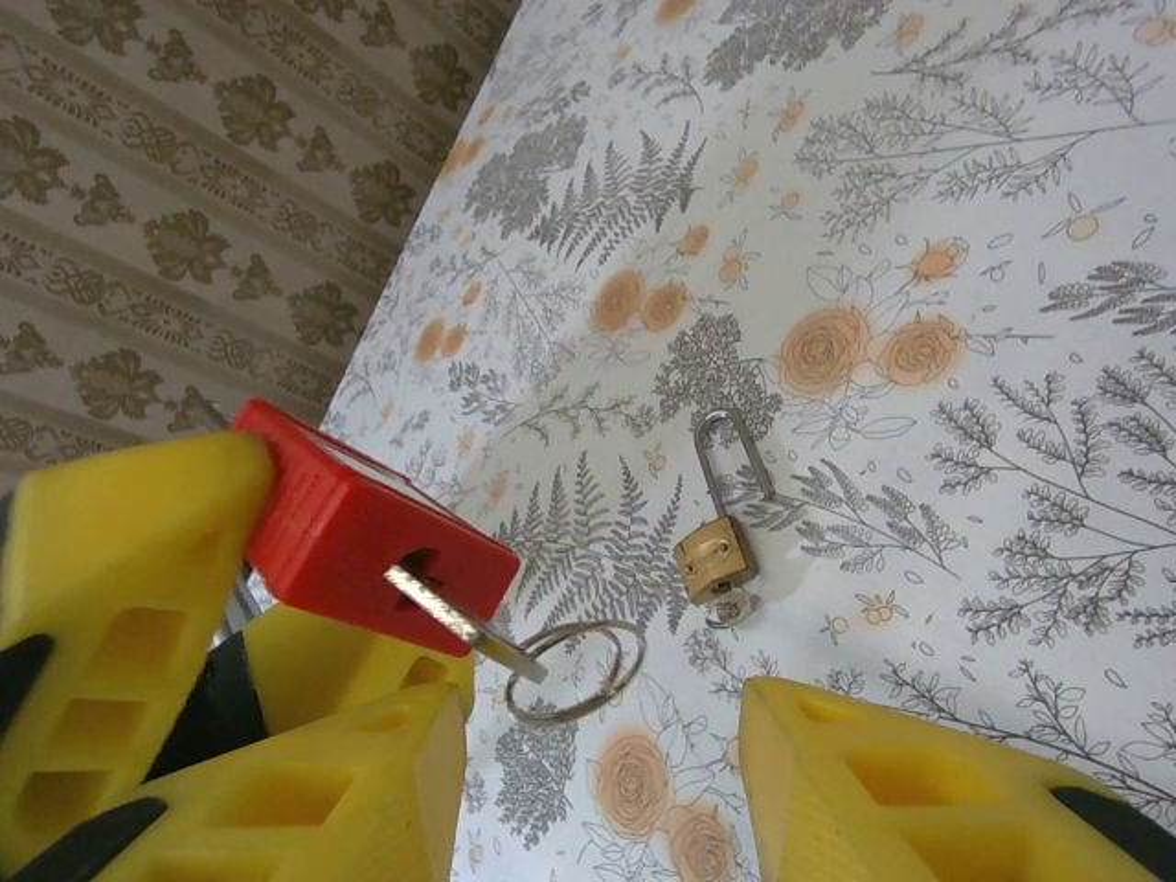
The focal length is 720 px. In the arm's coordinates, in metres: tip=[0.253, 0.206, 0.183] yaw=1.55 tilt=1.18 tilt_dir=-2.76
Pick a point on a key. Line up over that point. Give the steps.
Key: pixel (451, 625)
Where the gripper would land: (1026, 805)
Gap right in the picture ≈ -0.023 m
Gap up in the picture ≈ 0.016 m
Picture right, in the arm's axes = (cos(yaw), sin(yaw)) = (cos(1.55), sin(1.55)) = (0.021, 1.000)
Picture up, in the arm's axes = (-sin(yaw), cos(yaw)) = (-1.000, 0.021)
Move = gap right · picture right + gap up · picture up = -0.023 · (0.021, 1.000) + 0.016 · (-1.000, 0.021) = (-0.016, -0.023) m
New position = tip + move = (0.253, 0.206) + (-0.016, -0.023) = (0.237, 0.183) m
Length of the move = √((-0.016)² + (-0.023)²) = 0.028 m
Already lined up (within 0.02 m)? 0.028 ≥ 0.02, so no
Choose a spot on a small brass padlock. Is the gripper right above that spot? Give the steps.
Small brass padlock: pixel (721, 548)
Where the gripper would land: (1026, 805)
Gap right in the picture ≈ -0.078 m
Gap up in the picture ≈ 0.098 m
Picture right, in the arm's axes = (cos(yaw), sin(yaw)) = (cos(1.55), sin(1.55)) = (0.021, 1.000)
Picture up, in the arm's axes = (-sin(yaw), cos(yaw)) = (-1.000, 0.021)
Move = gap right · picture right + gap up · picture up = -0.078 · (0.021, 1.000) + 0.098 · (-1.000, 0.021) = (-0.100, -0.076) m
New position = tip + move = (0.253, 0.206) + (-0.100, -0.076) = (0.153, 0.130) m
Length of the move = √((-0.100)² + (-0.076)²) = 0.126 m
Lined up (within 0.02 m)? 0.126 ≥ 0.02, so no
